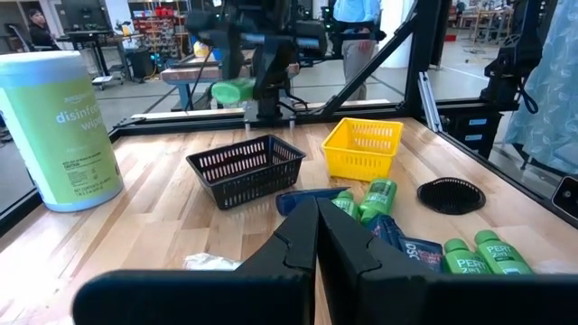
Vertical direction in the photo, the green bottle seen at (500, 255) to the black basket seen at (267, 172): up.
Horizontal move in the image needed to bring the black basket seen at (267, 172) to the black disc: right.
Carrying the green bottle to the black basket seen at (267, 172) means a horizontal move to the left in the frame.
